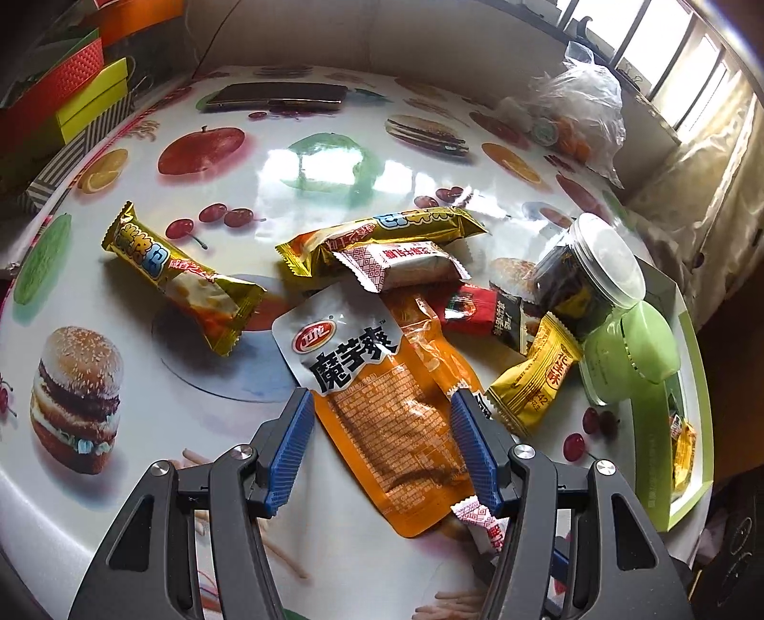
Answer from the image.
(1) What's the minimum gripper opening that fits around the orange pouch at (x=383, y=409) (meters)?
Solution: roughly 0.052 m
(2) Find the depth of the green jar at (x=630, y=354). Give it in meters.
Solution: roughly 0.123 m
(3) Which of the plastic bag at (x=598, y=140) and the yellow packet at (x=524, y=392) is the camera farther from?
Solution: the plastic bag
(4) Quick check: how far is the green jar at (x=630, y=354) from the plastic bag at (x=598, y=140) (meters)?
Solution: roughly 0.392 m
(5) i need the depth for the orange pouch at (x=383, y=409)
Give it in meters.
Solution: roughly 0.123 m
